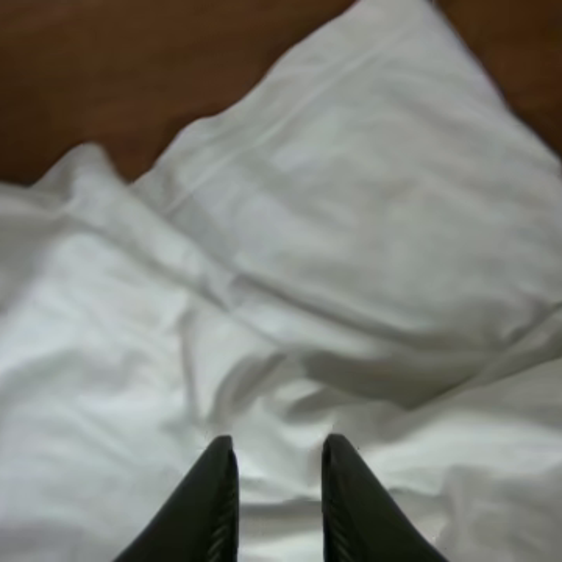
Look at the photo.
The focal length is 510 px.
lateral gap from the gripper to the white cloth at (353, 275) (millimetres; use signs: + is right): 35
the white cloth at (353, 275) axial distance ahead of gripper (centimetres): 15.3
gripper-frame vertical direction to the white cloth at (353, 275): down
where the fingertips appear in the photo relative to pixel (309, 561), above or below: above
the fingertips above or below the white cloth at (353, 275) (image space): below
